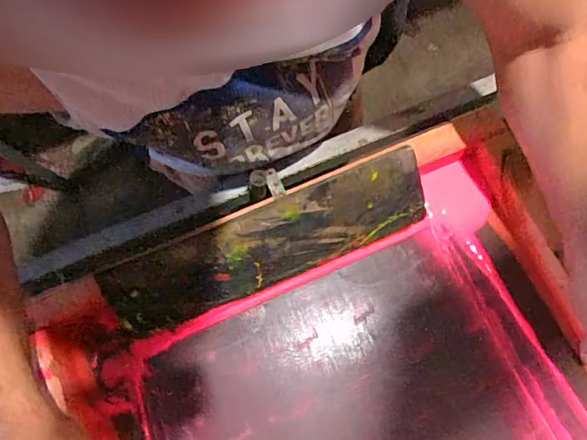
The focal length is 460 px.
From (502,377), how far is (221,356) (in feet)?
1.072

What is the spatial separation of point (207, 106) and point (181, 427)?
1.187 ft

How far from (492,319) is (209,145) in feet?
1.267

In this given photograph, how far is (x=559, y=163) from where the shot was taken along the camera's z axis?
0.450 metres

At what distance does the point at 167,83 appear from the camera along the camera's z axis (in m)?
0.342

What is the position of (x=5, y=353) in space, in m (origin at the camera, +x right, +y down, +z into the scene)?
(-0.262, 0.122, 0.422)

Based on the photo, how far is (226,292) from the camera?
535mm

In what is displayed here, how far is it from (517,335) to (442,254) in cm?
12.5

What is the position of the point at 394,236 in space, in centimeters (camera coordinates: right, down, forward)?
(12.4, 2.0, 57.0)

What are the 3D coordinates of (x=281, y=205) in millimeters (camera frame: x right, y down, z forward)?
(-13, -16, 515)

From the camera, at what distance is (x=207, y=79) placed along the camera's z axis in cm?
35.5

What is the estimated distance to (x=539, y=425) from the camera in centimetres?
51.9

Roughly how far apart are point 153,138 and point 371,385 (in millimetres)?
365

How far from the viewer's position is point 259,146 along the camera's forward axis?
495 millimetres

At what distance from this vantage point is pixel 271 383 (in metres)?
0.545

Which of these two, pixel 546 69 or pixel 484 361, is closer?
pixel 546 69

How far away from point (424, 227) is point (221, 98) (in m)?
0.321

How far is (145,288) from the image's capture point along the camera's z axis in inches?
20.44

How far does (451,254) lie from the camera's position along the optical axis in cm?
58.1

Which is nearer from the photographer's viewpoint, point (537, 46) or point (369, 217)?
point (537, 46)

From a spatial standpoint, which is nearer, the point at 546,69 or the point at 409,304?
the point at 546,69
